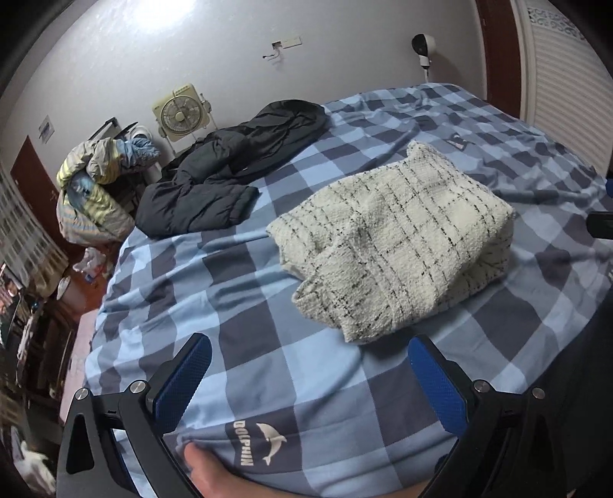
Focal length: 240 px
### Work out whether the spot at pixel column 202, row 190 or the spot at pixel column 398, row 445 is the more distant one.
The spot at pixel column 202, row 190 is deeper.

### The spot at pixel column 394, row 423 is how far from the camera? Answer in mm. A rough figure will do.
It's about 155 mm away.

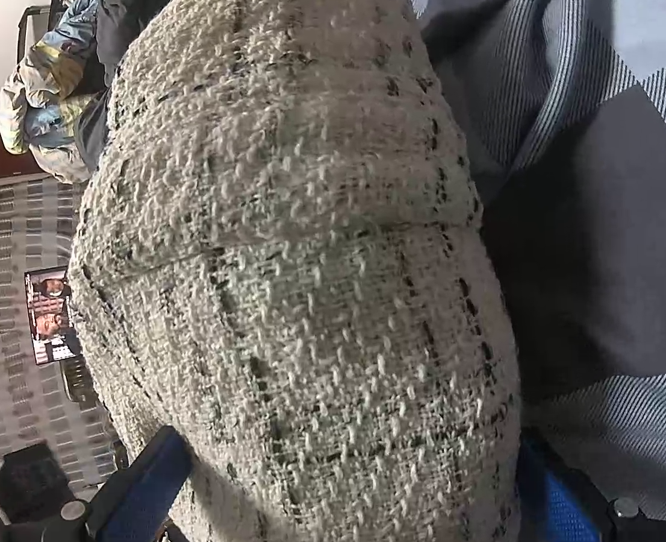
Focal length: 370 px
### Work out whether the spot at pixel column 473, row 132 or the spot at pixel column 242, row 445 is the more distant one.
The spot at pixel column 473, row 132 is deeper.

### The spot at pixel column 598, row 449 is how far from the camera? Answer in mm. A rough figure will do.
It's about 83 mm away.

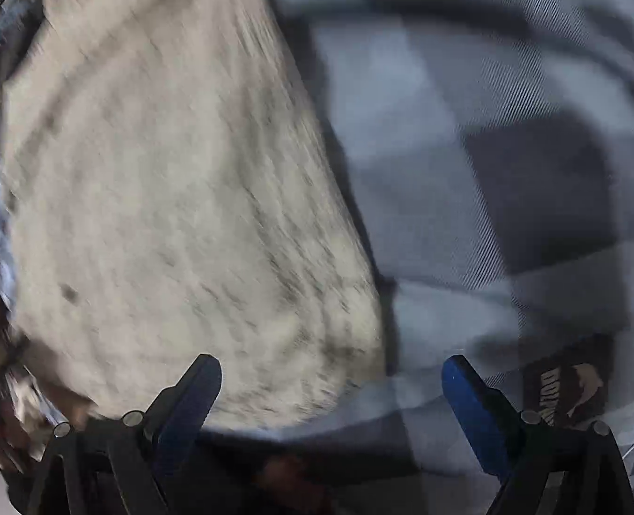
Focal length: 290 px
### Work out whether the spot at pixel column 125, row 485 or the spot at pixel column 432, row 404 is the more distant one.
The spot at pixel column 432, row 404 is deeper.

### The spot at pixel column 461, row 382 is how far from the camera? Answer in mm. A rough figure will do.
It's about 88 mm away.

